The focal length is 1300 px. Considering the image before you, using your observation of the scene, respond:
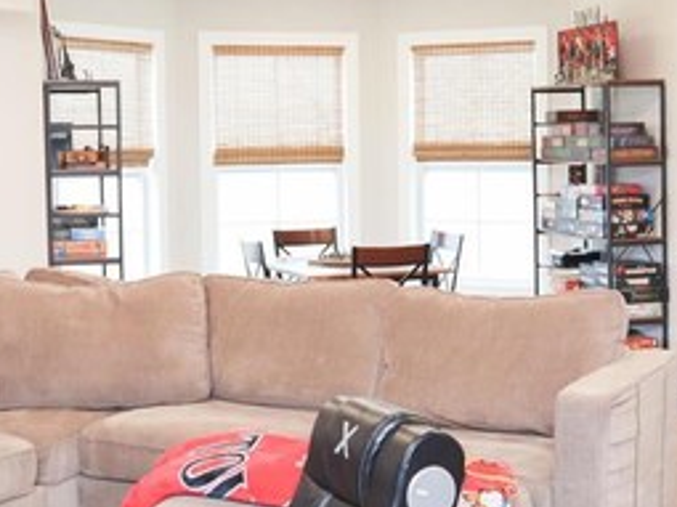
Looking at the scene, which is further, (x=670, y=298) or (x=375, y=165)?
(x=375, y=165)

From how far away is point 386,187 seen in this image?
9.03 meters

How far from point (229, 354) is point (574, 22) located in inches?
146

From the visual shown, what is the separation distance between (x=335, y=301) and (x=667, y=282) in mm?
2828

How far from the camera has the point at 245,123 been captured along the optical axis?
28.4ft

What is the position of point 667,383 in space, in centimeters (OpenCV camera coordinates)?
(113, 45, 443)

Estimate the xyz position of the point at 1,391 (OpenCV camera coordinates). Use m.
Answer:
(-1.32, 0.54, 5.18)

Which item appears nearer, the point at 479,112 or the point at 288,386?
the point at 288,386

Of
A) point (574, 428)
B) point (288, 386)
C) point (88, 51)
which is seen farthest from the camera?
point (88, 51)

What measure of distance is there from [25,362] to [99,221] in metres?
1.60

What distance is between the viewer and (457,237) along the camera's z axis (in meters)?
8.27

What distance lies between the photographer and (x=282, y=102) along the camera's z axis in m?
8.78

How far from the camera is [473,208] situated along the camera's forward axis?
8824 millimetres

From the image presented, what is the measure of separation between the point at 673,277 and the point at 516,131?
1.81 m

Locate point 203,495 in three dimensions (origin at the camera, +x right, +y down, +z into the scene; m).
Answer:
(-0.39, 0.70, 3.81)

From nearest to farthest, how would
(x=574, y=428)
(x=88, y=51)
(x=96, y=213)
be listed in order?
1. (x=574, y=428)
2. (x=96, y=213)
3. (x=88, y=51)

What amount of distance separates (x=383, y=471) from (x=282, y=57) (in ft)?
20.0

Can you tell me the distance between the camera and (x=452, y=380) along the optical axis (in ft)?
14.7

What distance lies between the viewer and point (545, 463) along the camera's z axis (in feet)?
13.2

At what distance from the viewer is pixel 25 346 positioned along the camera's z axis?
520 cm

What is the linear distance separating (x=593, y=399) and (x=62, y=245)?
3458 mm

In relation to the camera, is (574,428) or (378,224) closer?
(574,428)

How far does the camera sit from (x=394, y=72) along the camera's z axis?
892 cm
